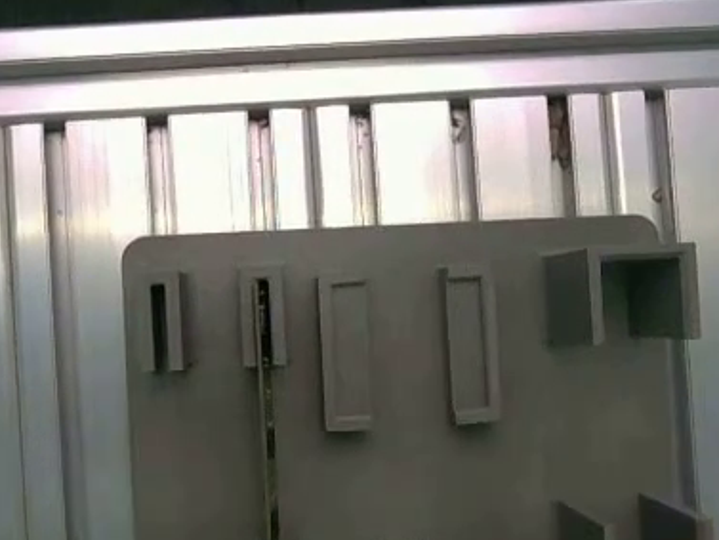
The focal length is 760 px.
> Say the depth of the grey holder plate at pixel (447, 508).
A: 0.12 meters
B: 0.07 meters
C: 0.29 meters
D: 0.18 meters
C
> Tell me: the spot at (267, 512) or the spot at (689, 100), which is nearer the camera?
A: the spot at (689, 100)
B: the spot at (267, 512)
B
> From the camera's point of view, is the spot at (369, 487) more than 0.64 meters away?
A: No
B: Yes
A
